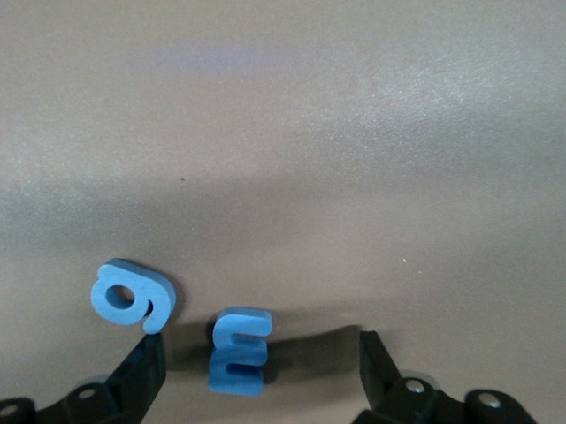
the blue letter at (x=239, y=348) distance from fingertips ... 21 mm
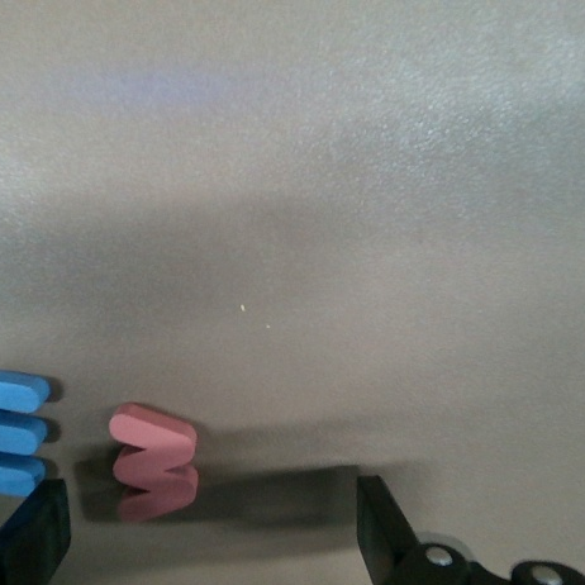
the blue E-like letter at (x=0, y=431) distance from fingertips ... 69 mm
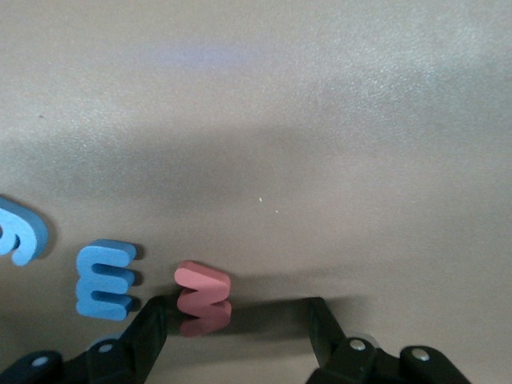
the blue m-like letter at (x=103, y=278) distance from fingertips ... 67 mm
